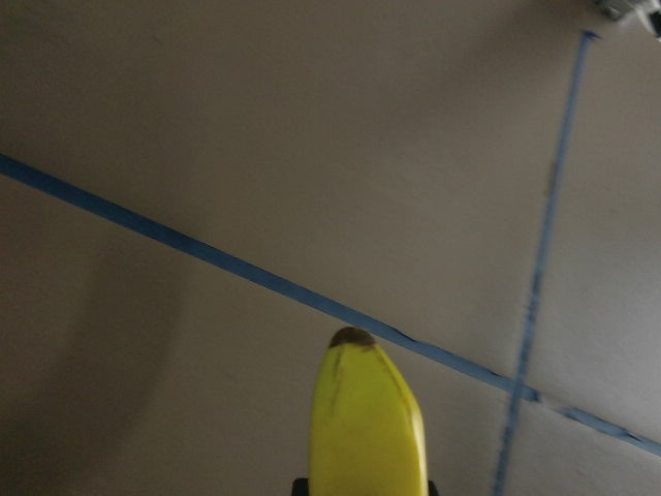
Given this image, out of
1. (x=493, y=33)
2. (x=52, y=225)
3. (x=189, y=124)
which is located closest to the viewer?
(x=52, y=225)

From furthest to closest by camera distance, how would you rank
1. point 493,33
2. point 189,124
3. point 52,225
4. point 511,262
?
point 493,33 → point 511,262 → point 189,124 → point 52,225

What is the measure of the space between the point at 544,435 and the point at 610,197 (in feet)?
0.682

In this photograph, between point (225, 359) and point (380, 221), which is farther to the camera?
point (380, 221)

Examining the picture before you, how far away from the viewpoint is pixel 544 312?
371 mm

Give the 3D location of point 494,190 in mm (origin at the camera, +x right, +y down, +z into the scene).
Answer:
(126, -46, 371)

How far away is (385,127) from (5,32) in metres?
0.239

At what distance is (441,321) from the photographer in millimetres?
340

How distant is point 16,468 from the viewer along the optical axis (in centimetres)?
24.6

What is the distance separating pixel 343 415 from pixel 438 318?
8.95 inches

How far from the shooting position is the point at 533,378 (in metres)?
0.359

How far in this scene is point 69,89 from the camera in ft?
0.914

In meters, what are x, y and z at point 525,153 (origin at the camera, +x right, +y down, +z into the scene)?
(0.156, -0.078, 0.386)

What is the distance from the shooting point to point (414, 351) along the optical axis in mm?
330

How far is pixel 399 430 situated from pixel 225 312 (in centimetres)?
18.8

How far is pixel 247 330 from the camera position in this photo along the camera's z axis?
29.4 centimetres

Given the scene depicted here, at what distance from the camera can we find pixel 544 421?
357mm

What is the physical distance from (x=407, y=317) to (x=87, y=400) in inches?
7.93

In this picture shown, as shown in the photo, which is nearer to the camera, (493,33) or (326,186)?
(326,186)

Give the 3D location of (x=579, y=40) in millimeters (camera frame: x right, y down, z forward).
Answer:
(221, -186, 424)

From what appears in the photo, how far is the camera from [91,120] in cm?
28.1

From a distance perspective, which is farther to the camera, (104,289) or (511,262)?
(511,262)

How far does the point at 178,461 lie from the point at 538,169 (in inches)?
13.21
